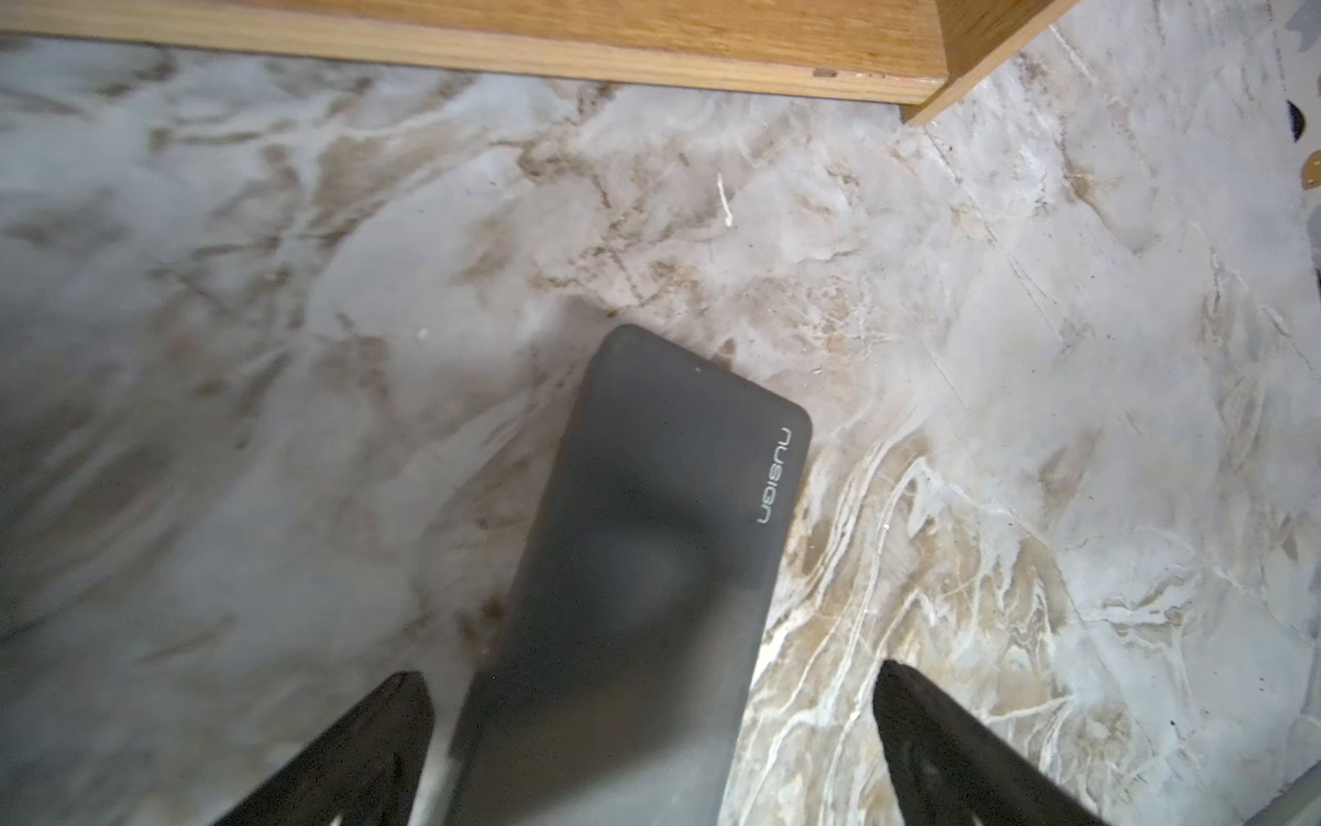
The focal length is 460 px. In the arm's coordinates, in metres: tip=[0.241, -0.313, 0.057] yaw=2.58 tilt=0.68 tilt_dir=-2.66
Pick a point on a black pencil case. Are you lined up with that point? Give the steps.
Black pencil case: at (644, 544)
Spot straight below the gripper: (620, 657)
Error right in the picture: about 0.005 m
Error up in the picture: about 0.026 m
Picture right, in the arm's axes = (cos(yaw), sin(yaw)) = (cos(2.58), sin(2.58)) = (-0.846, 0.533)
Picture up, in the arm's axes = (-sin(yaw), cos(yaw)) = (-0.533, -0.846)
Move = error right * picture right + error up * picture up = 0.005 * (-0.846, 0.533) + 0.026 * (-0.533, -0.846) = (-0.018, -0.019) m
Target = tip + move = (0.241, -0.313) + (-0.018, -0.019) = (0.223, -0.332) m
Distance to move = sqrt((-0.018)^2 + (-0.019)^2) = 0.026 m
Lined up (within 0.02 m)? 0.026 >= 0.02, so no
